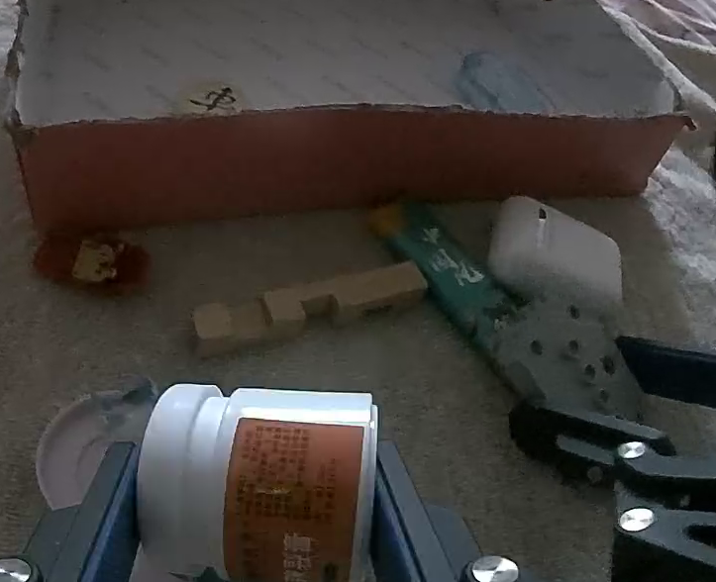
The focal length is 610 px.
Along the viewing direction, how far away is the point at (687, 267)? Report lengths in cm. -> 26.0 cm
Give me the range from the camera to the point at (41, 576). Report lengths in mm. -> 69 mm
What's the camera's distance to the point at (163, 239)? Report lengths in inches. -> 7.7 in
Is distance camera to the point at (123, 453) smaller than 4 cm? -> no
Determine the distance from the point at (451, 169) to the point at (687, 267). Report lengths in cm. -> 13.5 cm
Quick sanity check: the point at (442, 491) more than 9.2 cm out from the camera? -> yes
